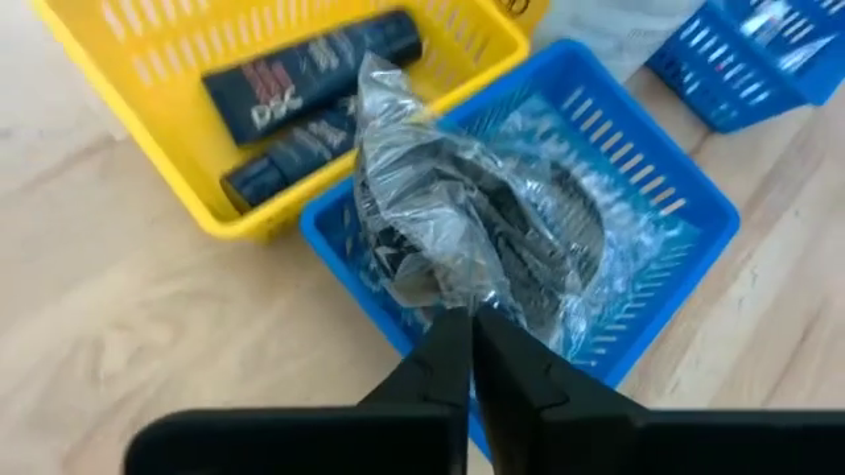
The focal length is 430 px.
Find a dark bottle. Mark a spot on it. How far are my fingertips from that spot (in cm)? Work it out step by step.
Where the fingertips would meet: at (465, 317), depth ≈ 11.0 cm
Dark bottle: at (292, 81), depth ≈ 19.7 cm
Forward = object depth - fingertip depth = 19.7 - 11.0 = 8.7 cm
Right of the fingertips ≈ -7.2 cm
Down from the fingertips ≈ -9.4 cm
Straight-line distance = sqrt(forward^2 + right^2 + down^2) = sqrt(8.7^2 + (-7.2)^2 + (-9.4)^2) = 14.7 cm
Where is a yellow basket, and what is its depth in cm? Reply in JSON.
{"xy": [145, 45], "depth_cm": 17.7}
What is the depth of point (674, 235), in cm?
20.0
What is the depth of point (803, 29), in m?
0.310
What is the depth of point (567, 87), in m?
0.204
